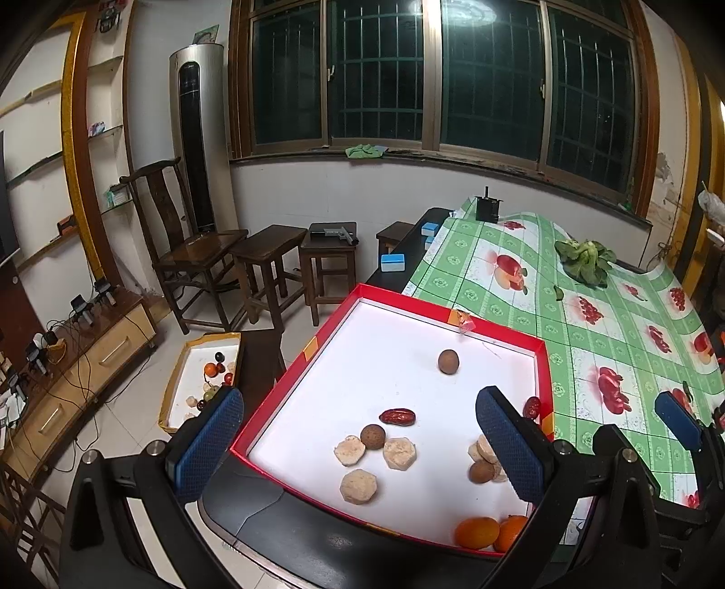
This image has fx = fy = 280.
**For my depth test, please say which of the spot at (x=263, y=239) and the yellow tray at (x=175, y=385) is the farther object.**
spot at (x=263, y=239)

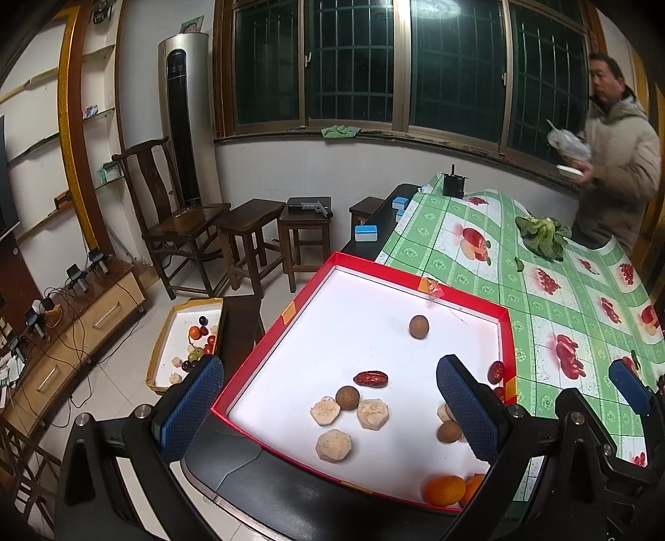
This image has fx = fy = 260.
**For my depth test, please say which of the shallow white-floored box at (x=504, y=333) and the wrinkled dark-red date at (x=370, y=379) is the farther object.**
shallow white-floored box

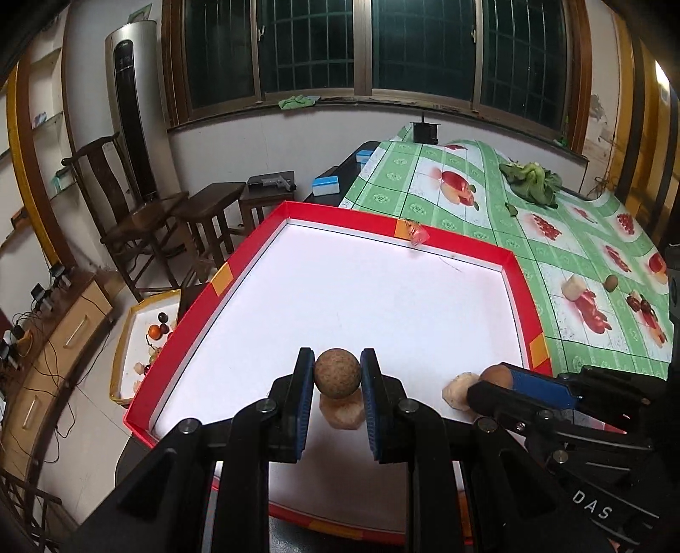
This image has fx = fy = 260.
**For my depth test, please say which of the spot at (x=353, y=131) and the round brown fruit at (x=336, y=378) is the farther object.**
spot at (x=353, y=131)

